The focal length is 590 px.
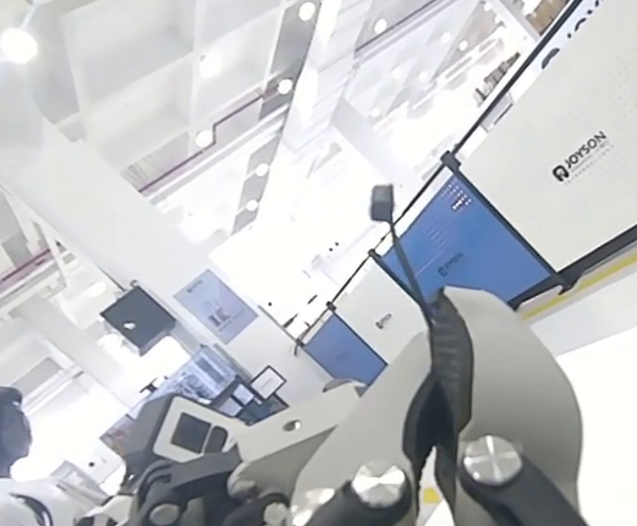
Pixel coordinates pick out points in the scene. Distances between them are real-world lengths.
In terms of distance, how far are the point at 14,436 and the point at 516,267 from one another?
2.67m

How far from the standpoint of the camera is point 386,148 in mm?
7779

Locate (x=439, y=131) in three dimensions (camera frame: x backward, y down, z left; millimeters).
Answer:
(-7858, -1815, -1862)

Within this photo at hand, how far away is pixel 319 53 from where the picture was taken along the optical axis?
8.13 m

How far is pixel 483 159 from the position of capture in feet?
10.04

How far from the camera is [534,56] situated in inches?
99.72

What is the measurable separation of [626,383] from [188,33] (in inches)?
312.43

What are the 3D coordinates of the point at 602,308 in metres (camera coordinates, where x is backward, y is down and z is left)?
(-2.327, 0.204, -1.347)

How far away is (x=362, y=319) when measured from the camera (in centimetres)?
484.7

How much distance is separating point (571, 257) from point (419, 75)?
225.04 inches

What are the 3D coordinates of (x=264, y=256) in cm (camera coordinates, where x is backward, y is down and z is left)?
(-742.7, -3.9, 50.2)

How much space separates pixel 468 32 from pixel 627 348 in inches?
342.07

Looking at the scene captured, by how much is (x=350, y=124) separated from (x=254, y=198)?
1743 mm

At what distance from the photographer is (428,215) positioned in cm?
361.6

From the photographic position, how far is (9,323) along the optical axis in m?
8.20

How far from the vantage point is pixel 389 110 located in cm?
793.2

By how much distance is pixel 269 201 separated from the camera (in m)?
7.90
